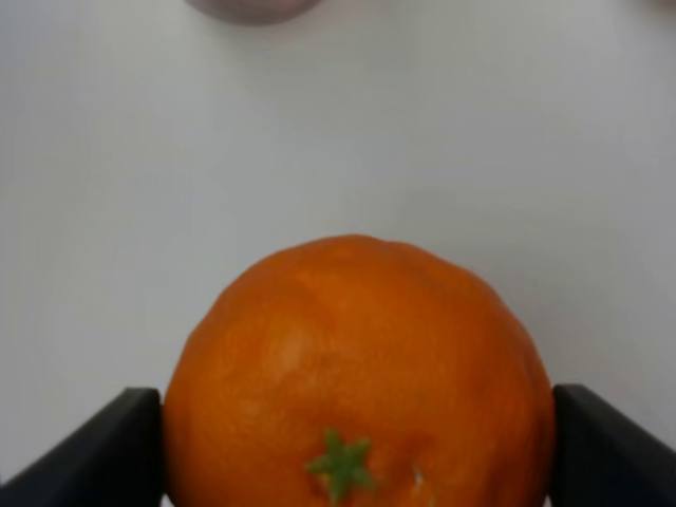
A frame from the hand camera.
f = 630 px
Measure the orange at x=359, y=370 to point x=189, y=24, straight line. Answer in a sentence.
Point x=189, y=24 lies at a distance from the orange at x=359, y=370 of about 15.1 centimetres.
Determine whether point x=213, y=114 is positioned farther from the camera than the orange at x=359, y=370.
yes
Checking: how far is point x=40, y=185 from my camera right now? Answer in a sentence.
The distance from the camera to point x=40, y=185 is 21.1 centimetres.
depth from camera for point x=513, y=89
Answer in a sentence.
The distance from the camera to point x=513, y=89 is 18.3 centimetres.
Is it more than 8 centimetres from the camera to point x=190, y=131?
yes
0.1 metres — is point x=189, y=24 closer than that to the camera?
no
